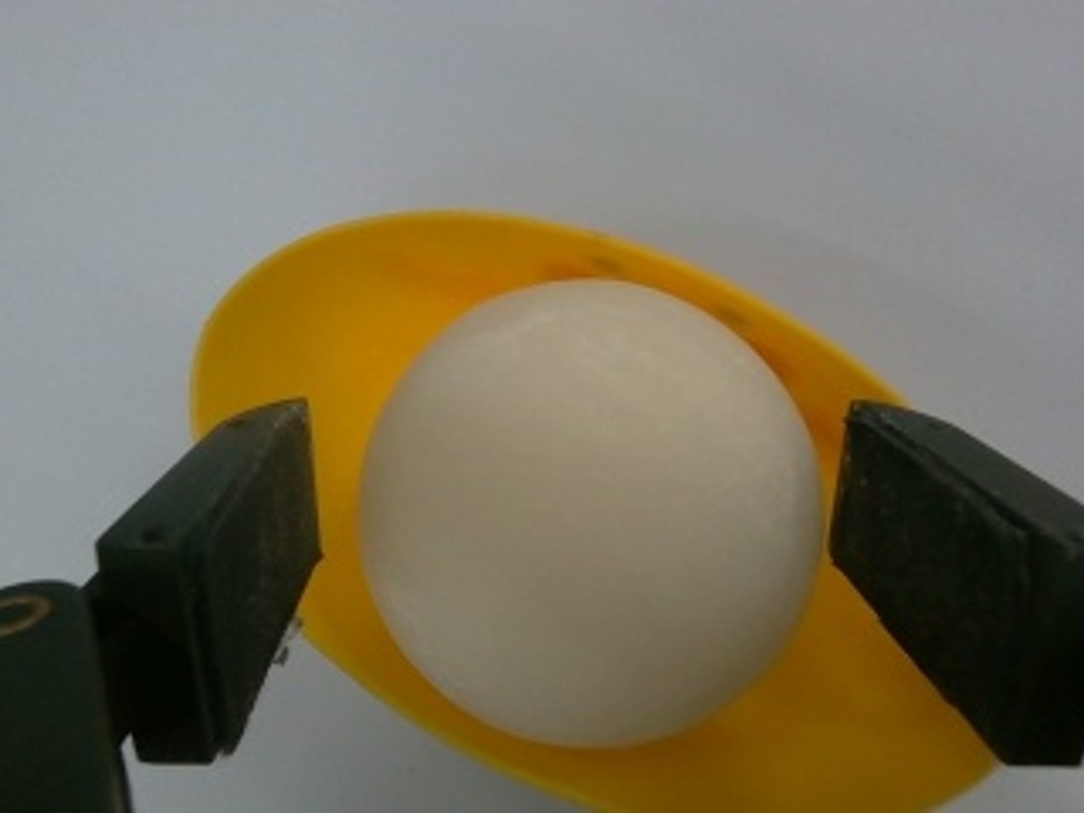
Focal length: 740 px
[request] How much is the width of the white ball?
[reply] Around 50 mm
